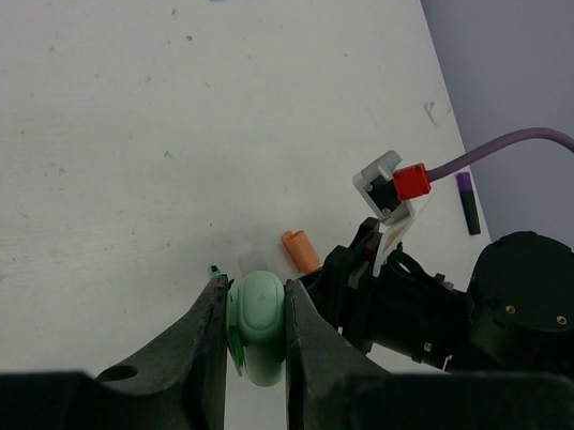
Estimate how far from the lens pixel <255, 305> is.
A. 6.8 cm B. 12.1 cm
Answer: B
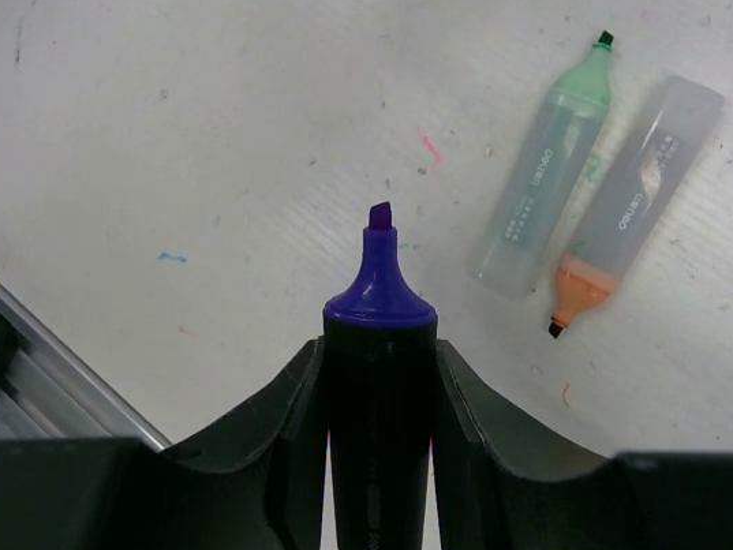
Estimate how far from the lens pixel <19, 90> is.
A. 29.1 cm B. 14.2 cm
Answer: A
